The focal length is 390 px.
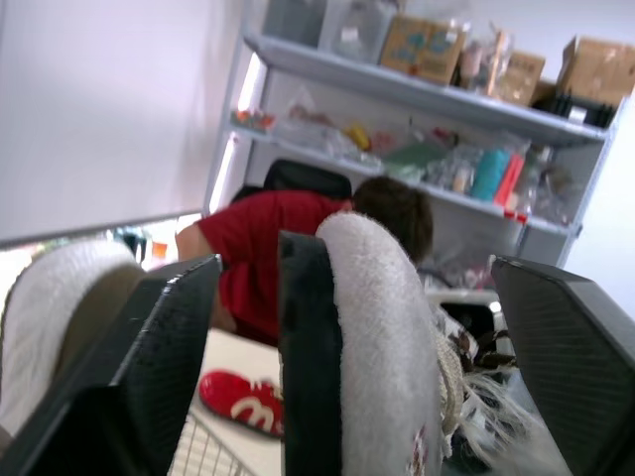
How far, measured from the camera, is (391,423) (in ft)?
0.23

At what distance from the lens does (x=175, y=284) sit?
0.07 metres

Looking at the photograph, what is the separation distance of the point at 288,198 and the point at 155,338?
922 millimetres

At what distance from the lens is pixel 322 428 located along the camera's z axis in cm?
7.4

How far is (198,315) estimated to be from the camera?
0.287ft

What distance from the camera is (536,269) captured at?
0.276 feet

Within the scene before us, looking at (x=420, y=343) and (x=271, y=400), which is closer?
(x=420, y=343)

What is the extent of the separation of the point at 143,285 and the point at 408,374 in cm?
5.4

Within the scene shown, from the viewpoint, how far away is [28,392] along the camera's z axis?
213 millimetres

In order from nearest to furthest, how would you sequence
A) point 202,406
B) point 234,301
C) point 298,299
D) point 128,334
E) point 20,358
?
1. point 128,334
2. point 298,299
3. point 20,358
4. point 202,406
5. point 234,301

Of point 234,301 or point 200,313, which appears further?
point 234,301

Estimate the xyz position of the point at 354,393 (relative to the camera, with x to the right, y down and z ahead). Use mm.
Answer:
(6, 30, 75)

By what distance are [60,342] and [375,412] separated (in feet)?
0.69

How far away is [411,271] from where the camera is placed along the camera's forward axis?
9.3 cm

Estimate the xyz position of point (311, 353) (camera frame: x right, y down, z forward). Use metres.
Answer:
(-0.002, 0.024, 0.080)

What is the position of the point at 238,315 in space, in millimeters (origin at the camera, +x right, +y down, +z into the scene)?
(-200, 191, 953)

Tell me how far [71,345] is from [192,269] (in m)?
0.18

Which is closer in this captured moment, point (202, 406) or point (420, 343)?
point (420, 343)

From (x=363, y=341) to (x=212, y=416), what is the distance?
0.53m

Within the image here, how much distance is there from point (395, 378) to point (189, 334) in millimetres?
42

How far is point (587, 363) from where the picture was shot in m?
0.07

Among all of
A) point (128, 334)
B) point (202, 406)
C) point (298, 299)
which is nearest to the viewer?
point (128, 334)

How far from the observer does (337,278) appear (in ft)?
0.29
